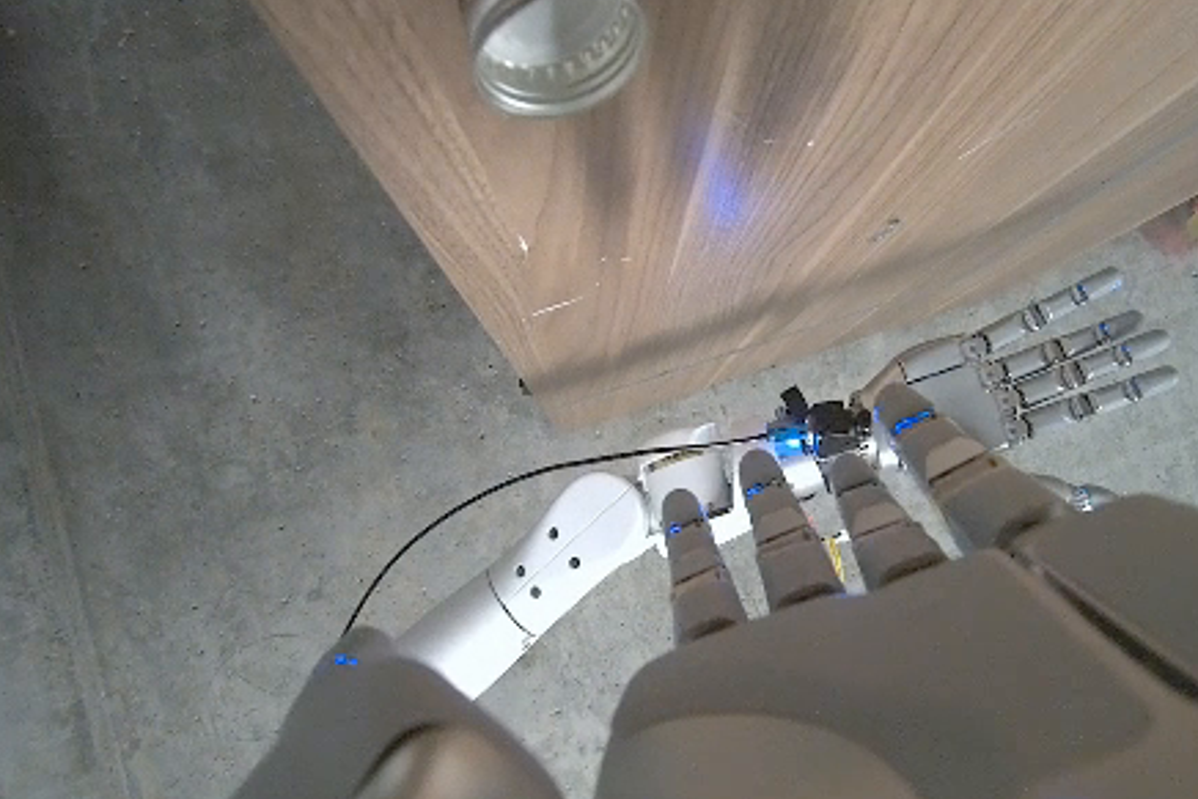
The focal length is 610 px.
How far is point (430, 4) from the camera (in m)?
0.129
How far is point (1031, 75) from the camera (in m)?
0.251
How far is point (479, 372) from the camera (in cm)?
85.3
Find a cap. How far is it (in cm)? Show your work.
Location: (553, 28)
Edges: (469, 35), (642, 8)
Size in the image = sqrt((642 - 469)**2 + (35 - 8)**2) = 175 px
Actual size ~ 3.6 cm
Depth = focal length * actual size / size in the image = 610 * 3.6 / 175 = 12.5 cm
